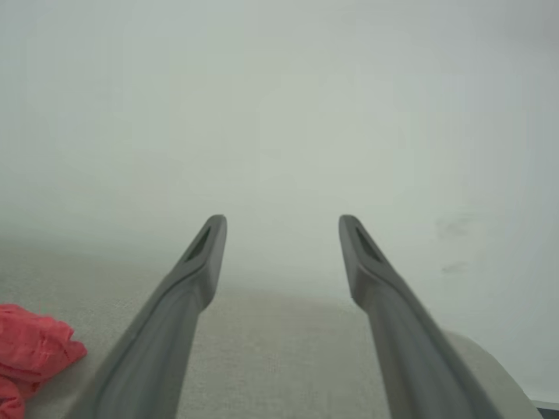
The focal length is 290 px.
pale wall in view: true
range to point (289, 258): 0.623 m
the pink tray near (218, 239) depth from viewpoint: no pink tray in this image
